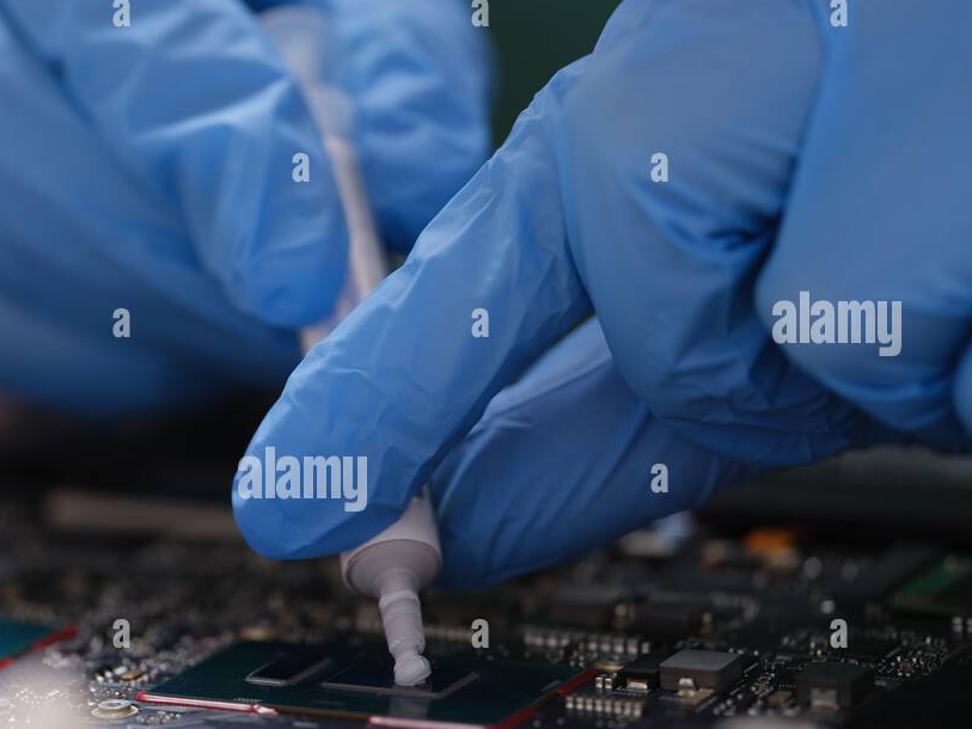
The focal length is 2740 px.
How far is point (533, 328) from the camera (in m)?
0.247
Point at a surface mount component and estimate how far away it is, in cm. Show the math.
Pixel: (366, 686)
Endpoints: (142, 692), (587, 679)
Apparent span = sqrt((587 - 142)^2 + (692 - 679)^2) = 445 px
True span ≈ 4.0 cm
Depth = focal length * true span / apparent span = 2740 * 4.0 / 445 = 24.6 cm
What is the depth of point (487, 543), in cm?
26.5
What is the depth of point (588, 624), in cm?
26.3
